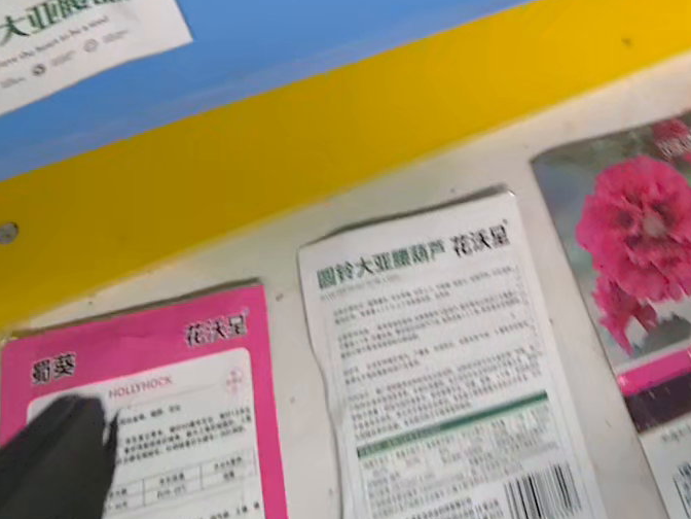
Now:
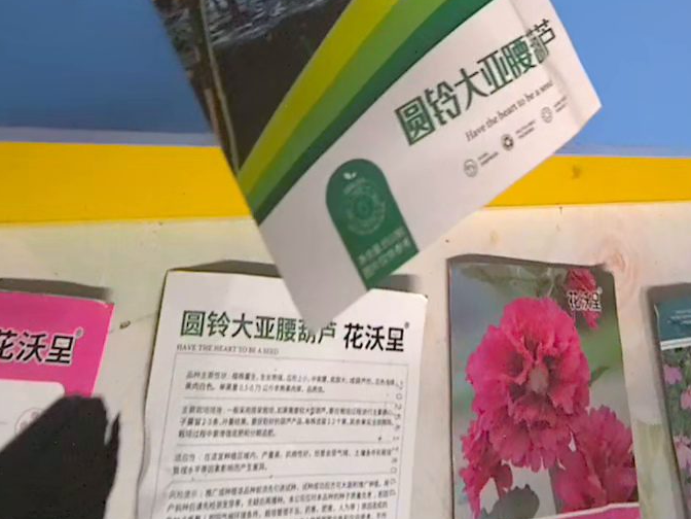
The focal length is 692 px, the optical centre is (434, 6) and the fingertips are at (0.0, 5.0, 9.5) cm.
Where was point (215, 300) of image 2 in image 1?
[338, 255]
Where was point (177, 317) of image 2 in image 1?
[313, 277]
